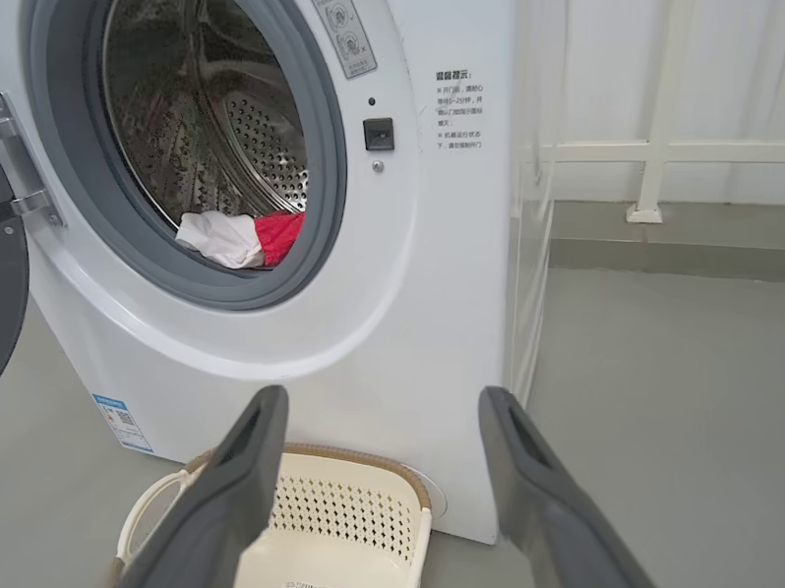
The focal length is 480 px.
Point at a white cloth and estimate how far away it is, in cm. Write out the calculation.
Location: (221, 235)
Opposite edges: (177, 232), (261, 245)
Size in pixels = sqrt((261 - 177)^2 + (245 - 232)^2) = 85 px
Real size: about 10.3 cm
Distance = focal length * real size / size in pixels = 480 * 10.3 / 85 = 58.2 cm
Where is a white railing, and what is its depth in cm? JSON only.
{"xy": [654, 151], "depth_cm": 109.8}
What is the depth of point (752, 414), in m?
0.716
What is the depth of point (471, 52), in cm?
29.0
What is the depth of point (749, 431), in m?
0.692
